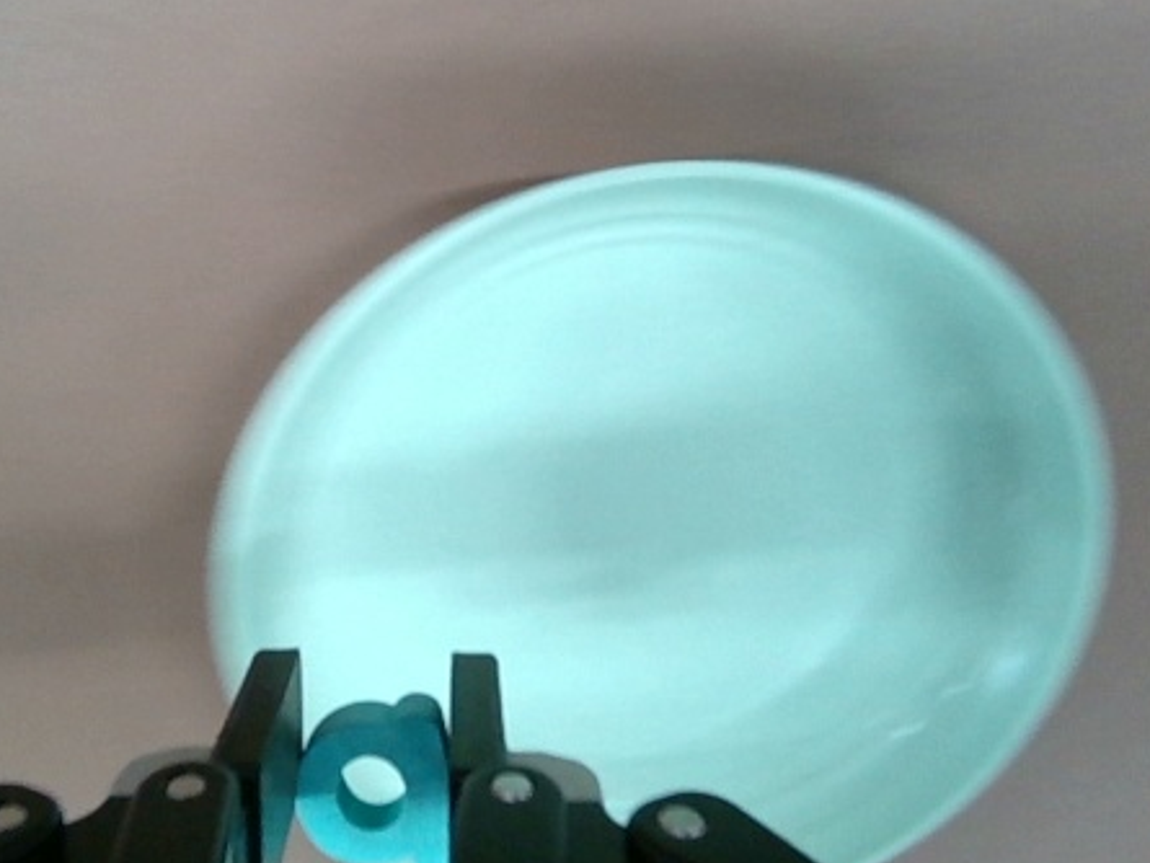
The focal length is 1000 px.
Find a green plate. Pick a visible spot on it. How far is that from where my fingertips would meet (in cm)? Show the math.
Where the fingertips would meet: at (379, 714), depth ~ 16.4 cm
Green plate: at (717, 443), depth ~ 23.7 cm
Ahead = object depth - fingertip depth = 23.7 - 16.4 = 7.3 cm
Right of the fingertips ~ 7.5 cm
Down from the fingertips ~ -3.8 cm
Total distance = sqrt(ahead**2 + right**2 + down**2) = sqrt(7.3**2 + 7.5**2 + (-3.8)**2) = 11.1 cm
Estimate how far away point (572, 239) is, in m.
0.215
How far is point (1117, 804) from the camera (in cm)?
28.2
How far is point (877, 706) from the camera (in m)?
0.258
